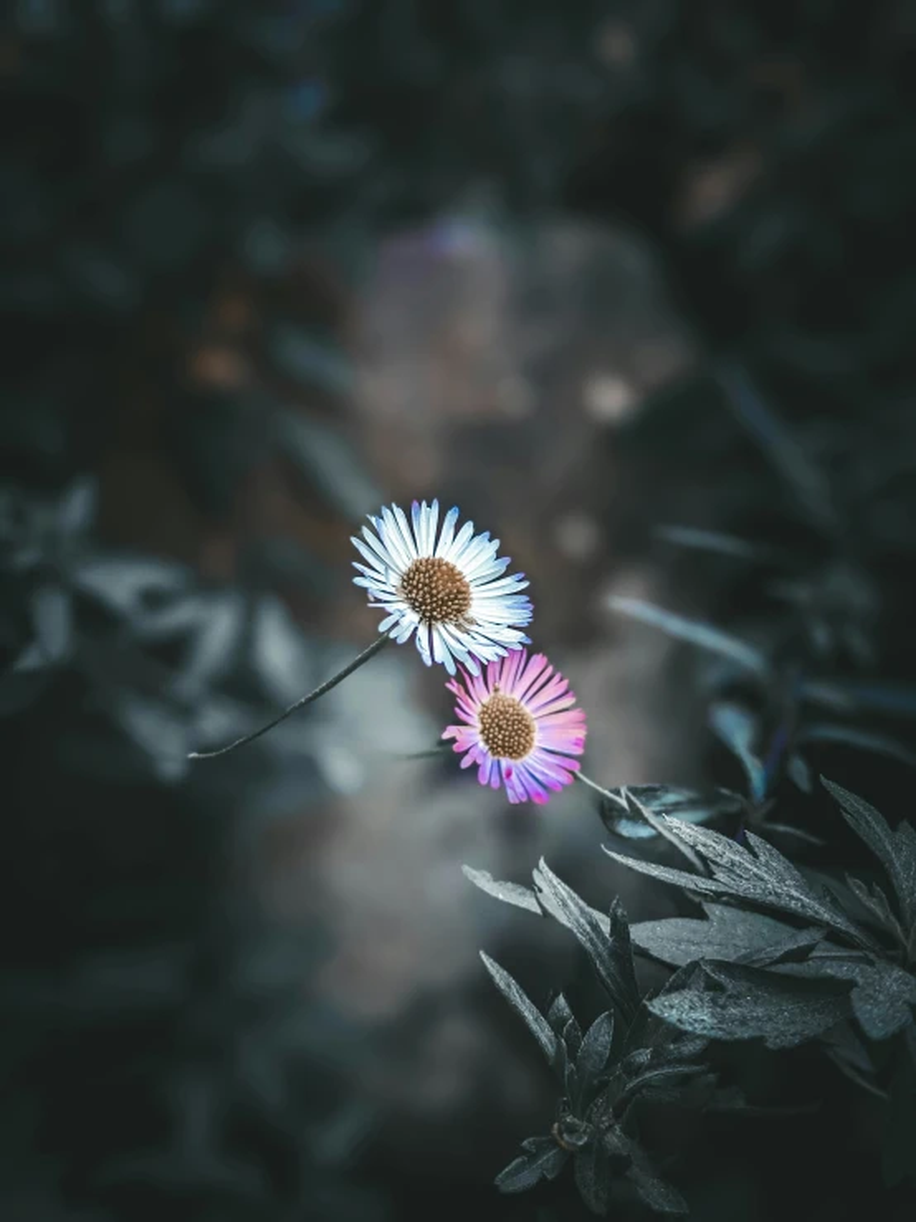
- Checking: how far is the white daisy flower @ <442, 587> from my camera right now?
- Looks like 151mm.
- To grasp the white daisy flower @ <442, 587>, what opening width is needed?
- I'd estimate 22mm.
- Is the pink daisy flower @ <518, 726>'s width bigger than 40mm?
- No
